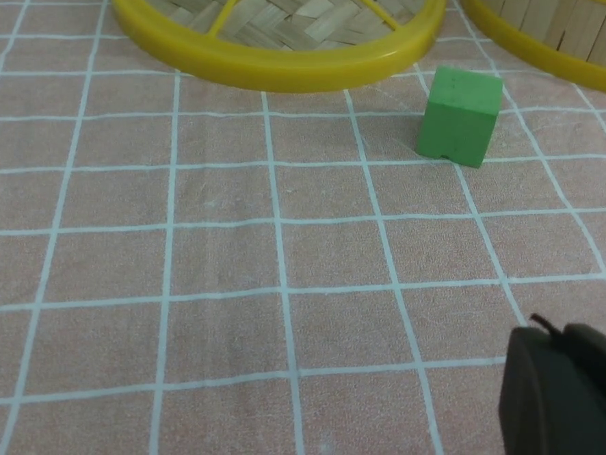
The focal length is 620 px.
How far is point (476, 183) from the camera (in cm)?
31.4
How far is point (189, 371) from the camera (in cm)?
22.9
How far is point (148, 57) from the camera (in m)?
0.364
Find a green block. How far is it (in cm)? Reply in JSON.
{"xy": [462, 110], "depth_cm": 30.3}
